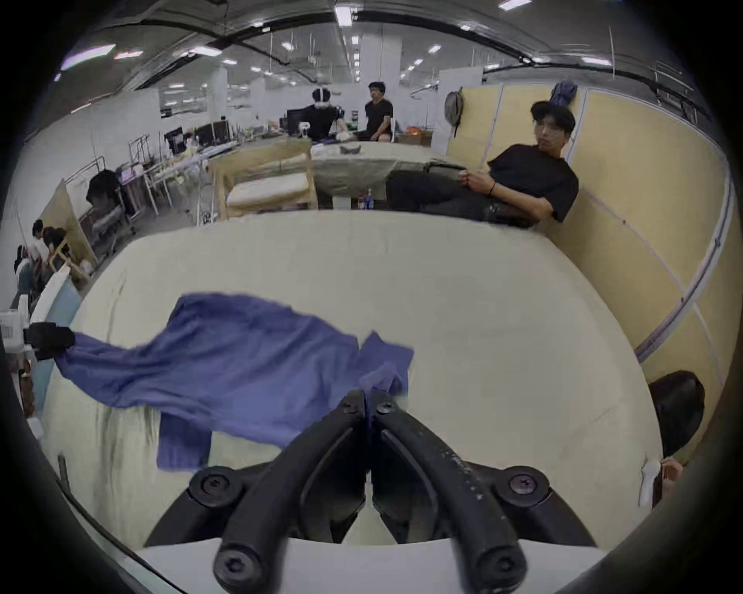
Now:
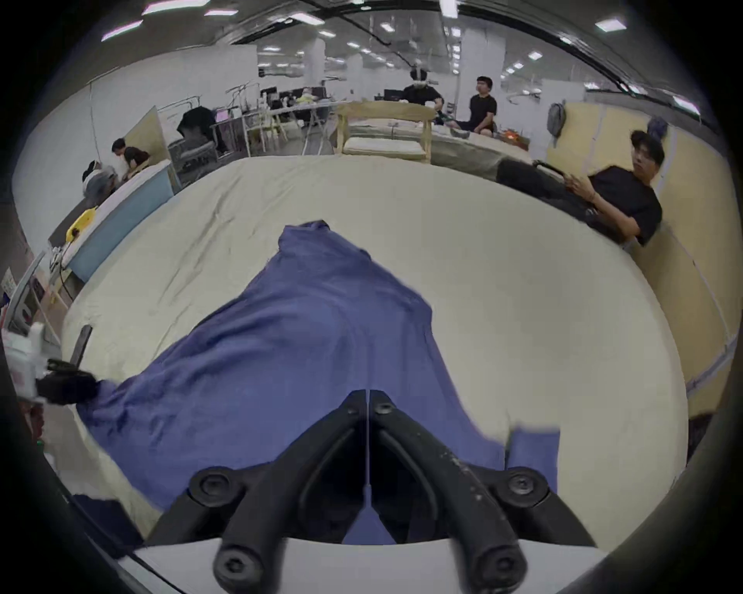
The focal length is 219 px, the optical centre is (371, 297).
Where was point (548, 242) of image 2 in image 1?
[426, 280]
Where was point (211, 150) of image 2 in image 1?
[119, 215]
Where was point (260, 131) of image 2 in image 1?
[163, 183]
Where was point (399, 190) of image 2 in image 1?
[251, 269]
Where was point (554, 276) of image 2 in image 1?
[425, 336]
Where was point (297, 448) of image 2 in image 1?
on the gripper
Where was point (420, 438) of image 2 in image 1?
on the gripper
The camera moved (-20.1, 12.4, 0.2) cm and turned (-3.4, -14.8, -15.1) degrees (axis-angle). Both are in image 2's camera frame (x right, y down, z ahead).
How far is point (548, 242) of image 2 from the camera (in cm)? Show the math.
Match in image 1: (426, 280)
Lens distortion: too large to triangulate
Depth by eye ≈ 42.6 cm
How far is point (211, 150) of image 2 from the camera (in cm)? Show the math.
Match in image 1: (119, 215)
Lens distortion: too large to triangulate
Depth by eye ≈ 213.2 cm
